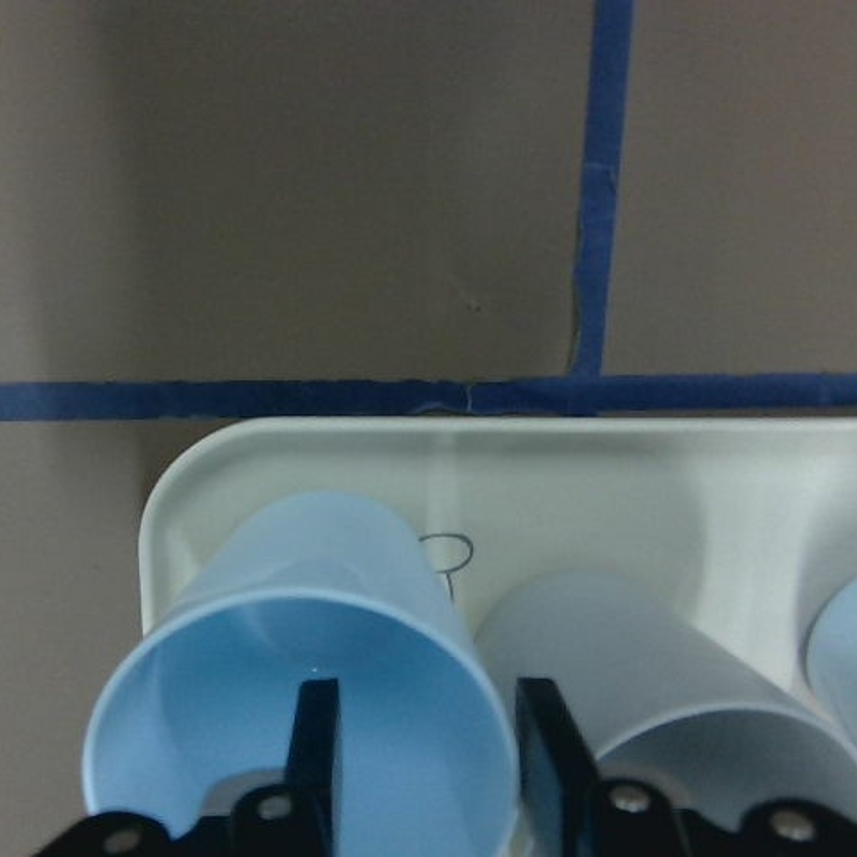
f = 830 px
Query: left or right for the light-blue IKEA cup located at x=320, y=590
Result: left
